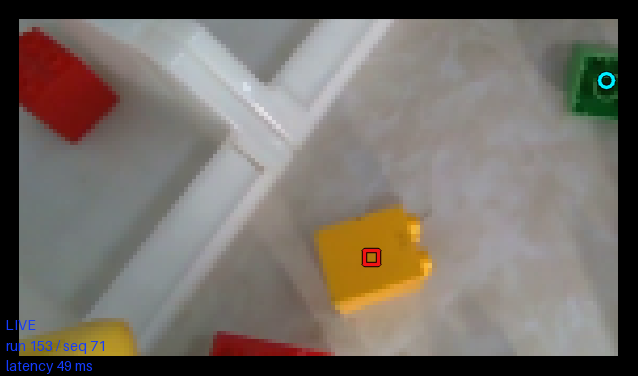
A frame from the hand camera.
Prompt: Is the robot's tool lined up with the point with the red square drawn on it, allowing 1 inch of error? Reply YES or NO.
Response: NO.

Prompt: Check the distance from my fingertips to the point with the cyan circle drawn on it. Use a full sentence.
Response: The distance from the fingertips to the point with the cyan circle drawn on it is 8.3 inches.

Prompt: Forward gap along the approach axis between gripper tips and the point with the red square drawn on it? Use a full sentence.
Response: Along the tool axis, the point with the red square drawn on it sits beyond the tool tip by 4.3 inches.

